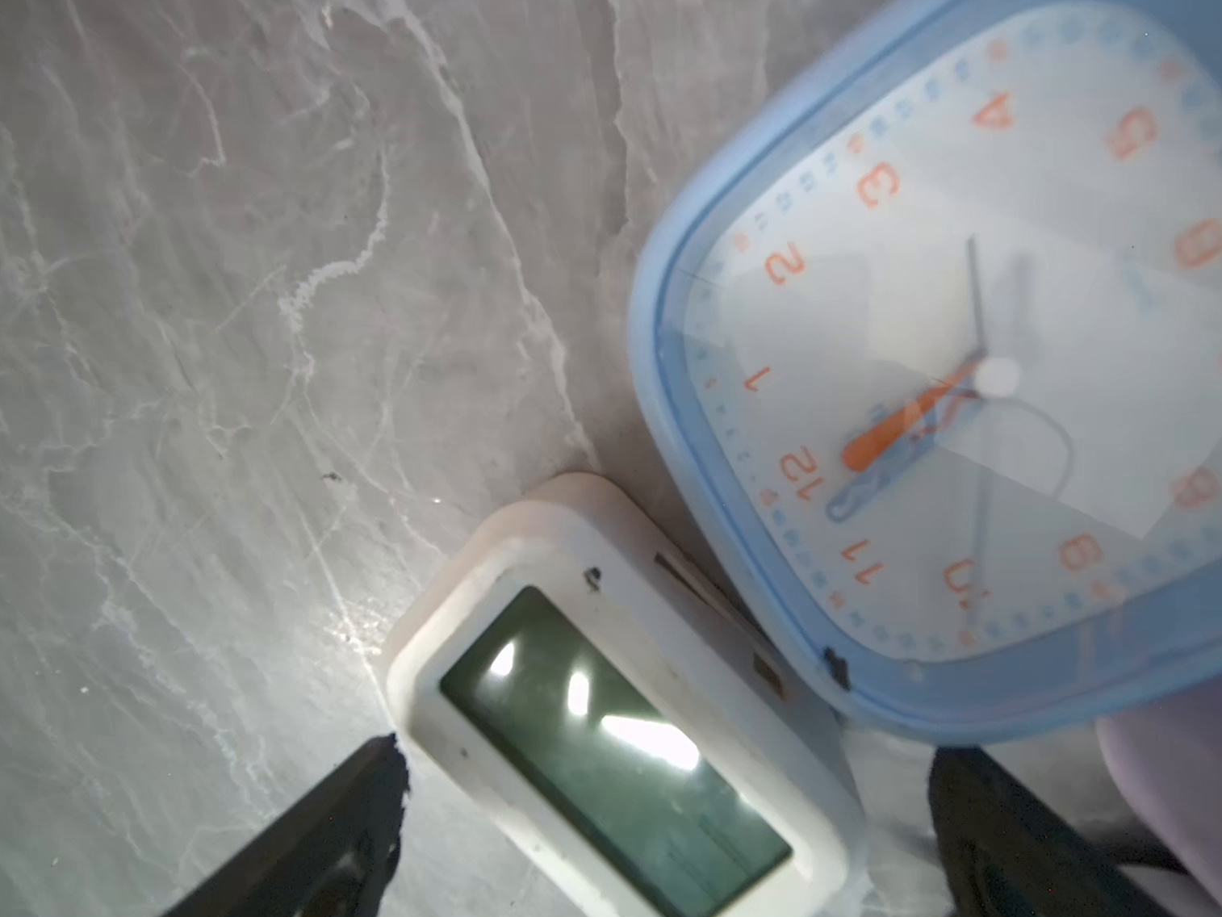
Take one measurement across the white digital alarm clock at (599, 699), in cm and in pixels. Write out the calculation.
Real size: about 8.6 cm
Edges: (457, 557), (815, 913)
Size in pixels = sqrt((815 - 457)^2 + (913 - 557)^2) = 505 px
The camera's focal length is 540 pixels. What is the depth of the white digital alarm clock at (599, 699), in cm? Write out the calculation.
Distance = focal length * real size / size in pixels = 540 * 8.6 / 505 = 9.2 cm
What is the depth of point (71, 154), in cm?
12.3
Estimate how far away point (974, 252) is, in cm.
7.6
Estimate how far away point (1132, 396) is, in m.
0.07
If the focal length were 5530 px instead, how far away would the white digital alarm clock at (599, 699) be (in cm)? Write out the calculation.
Distance = focal length * real size / size in pixels = 5530 * 8.6 / 505 = 94.2 cm
